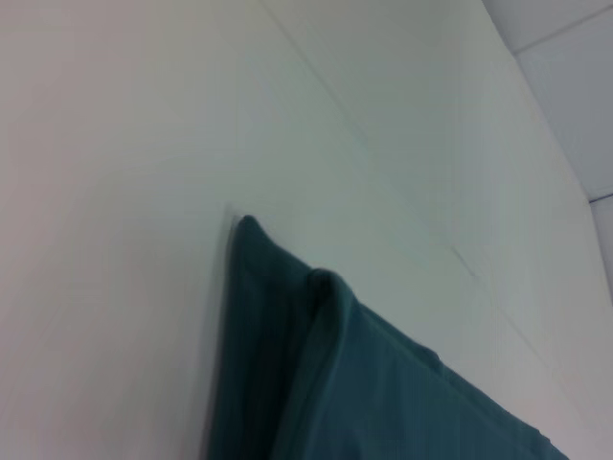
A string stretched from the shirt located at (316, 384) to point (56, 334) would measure 0.122 metres.
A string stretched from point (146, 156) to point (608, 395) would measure 0.750 metres.
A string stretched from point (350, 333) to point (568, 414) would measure 0.395 metres.
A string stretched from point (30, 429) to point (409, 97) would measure 0.416 metres.
